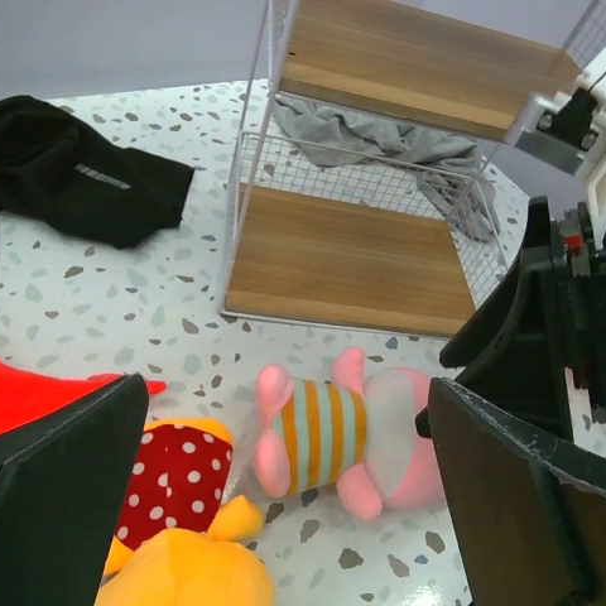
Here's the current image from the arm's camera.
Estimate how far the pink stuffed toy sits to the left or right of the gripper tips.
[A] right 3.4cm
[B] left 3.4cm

A

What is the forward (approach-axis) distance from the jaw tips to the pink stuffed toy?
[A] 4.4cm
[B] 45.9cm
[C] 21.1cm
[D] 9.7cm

D

